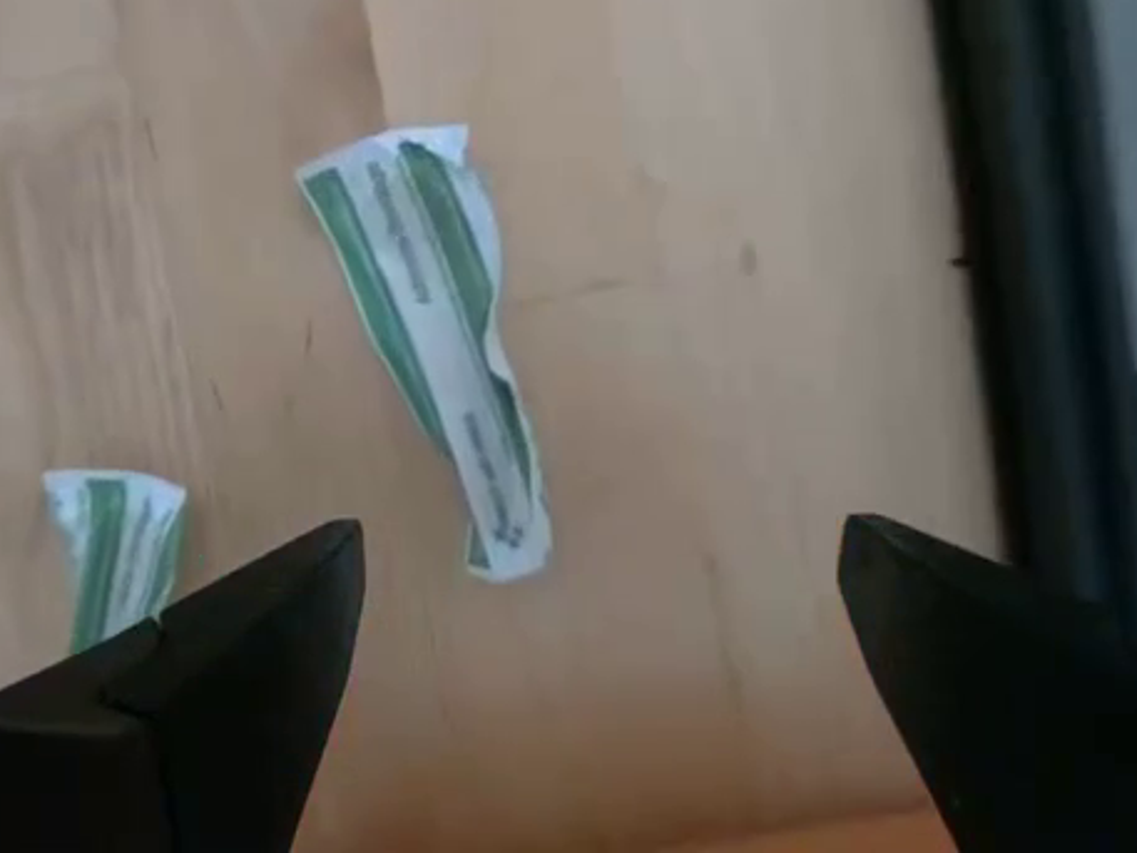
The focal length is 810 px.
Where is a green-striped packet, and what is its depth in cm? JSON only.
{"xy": [444, 331], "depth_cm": 15.7}
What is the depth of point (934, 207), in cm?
16.3
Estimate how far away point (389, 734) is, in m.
0.16
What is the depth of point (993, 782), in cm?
7.6
